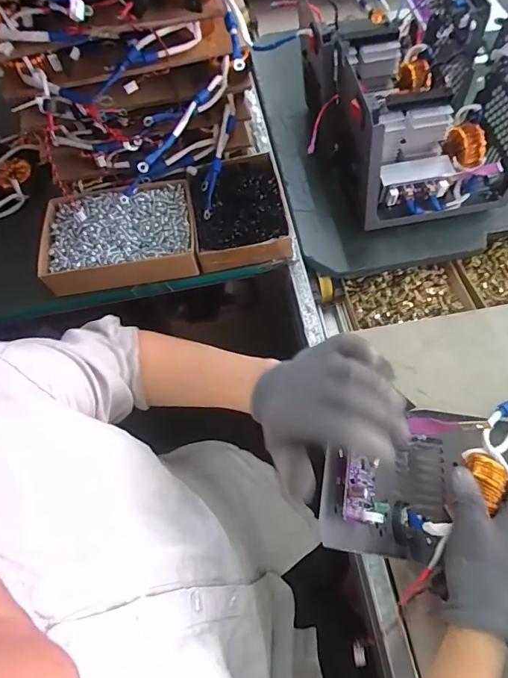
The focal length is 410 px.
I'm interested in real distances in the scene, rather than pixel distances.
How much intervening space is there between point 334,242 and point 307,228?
0.048m

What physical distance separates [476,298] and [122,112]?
1.812 feet

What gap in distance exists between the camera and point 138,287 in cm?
59.4

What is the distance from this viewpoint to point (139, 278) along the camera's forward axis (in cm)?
57.6

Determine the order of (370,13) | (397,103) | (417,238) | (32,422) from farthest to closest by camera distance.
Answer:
(370,13) > (417,238) > (397,103) > (32,422)

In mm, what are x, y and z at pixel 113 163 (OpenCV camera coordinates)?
(-205, -258, 599)

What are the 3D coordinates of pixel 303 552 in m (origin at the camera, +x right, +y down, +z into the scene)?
(0.064, 0.274, 0.553)

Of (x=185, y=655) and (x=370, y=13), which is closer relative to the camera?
(x=185, y=655)

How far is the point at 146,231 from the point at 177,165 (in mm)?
111

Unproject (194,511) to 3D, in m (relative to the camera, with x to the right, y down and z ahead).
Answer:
(-0.055, 0.159, 0.398)

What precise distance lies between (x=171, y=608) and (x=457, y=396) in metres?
0.375

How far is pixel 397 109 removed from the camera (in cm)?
53.0

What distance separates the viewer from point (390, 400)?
1.019 ft

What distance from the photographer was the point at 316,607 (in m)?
0.548

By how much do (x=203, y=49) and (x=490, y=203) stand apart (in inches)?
17.48

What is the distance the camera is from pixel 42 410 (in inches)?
11.77

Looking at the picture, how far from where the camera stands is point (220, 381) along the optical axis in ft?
1.410

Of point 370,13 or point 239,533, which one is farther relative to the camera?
point 370,13

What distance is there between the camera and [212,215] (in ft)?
1.912

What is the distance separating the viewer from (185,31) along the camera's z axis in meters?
0.486

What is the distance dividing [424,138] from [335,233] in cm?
17.4

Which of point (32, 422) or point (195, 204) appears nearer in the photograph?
point (32, 422)

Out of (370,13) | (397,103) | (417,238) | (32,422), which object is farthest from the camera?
(370,13)
